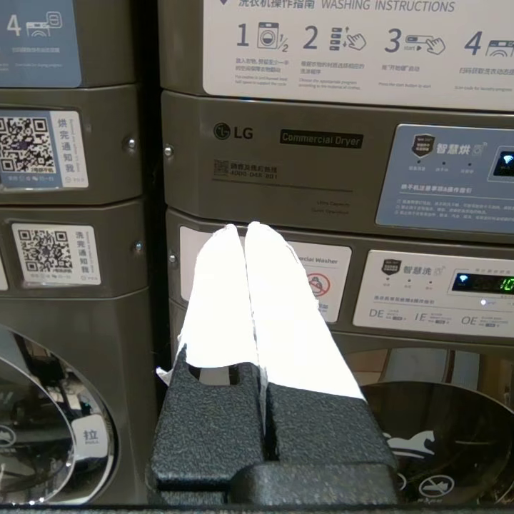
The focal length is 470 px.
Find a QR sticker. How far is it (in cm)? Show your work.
Position in the image: (23, 145)
Opposite edges: (23, 117), (23, 172)
Span in pixels = 172 - 117 = 55 px
True span ~ 6.0 cm
Depth = focal length * true span / span in pixels = 470 * 6.0 / 55 = 51.3 cm
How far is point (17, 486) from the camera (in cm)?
83.3
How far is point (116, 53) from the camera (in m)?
0.47
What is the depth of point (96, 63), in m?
0.46
